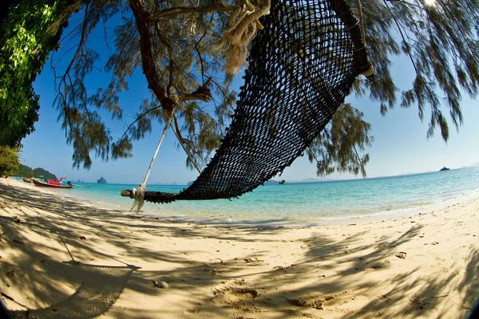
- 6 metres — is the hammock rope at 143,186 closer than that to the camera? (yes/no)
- yes
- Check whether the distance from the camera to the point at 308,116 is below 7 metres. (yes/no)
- yes
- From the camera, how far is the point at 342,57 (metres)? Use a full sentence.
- The estimated depth of the point at 342,57 from the camera is 2.7 metres.
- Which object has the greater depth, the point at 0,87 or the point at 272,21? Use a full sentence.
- Of the point at 0,87 and the point at 272,21, the one with the larger depth is the point at 0,87.
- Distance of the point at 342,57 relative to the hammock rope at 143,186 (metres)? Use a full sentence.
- The actual distance between the hammock rope at 143,186 and the point at 342,57 is close to 2.3 metres.
